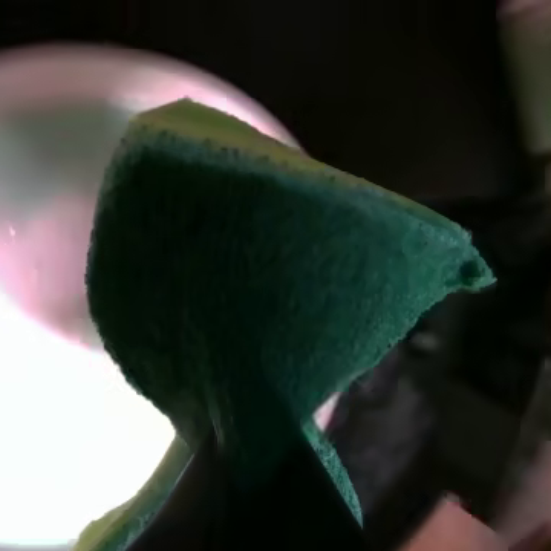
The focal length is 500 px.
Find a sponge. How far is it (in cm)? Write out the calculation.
Pixel: (270, 267)
Edge pixels: (94, 214), (370, 367)
Size in the image = sqrt((370 - 94)^2 + (367 - 214)^2) = 316 px
Actual size ≈ 6.0 cm
Distance from the camera = focal length * actual size / size in the image = 500 * 6.0 / 316 = 9.5 cm
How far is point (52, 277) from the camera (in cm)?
16.1
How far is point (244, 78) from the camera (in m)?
0.18
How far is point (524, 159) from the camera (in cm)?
25.9
